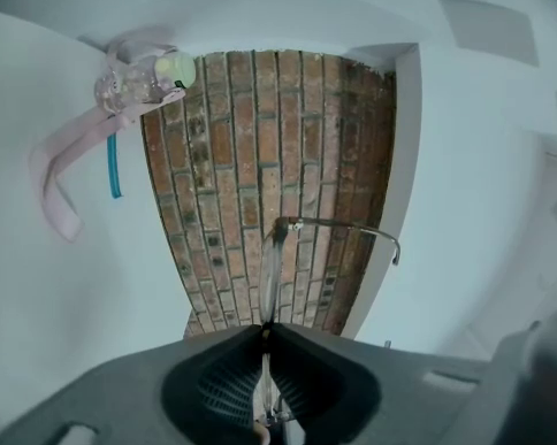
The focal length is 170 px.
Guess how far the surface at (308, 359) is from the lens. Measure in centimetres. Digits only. 6.2
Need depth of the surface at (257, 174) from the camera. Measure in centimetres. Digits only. 46.6
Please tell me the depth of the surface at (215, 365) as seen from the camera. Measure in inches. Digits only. 2.1
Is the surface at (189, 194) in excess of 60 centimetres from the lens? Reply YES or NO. NO
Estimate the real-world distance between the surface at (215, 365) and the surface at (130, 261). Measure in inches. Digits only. 16.0
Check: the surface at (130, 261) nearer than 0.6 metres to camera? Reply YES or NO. YES
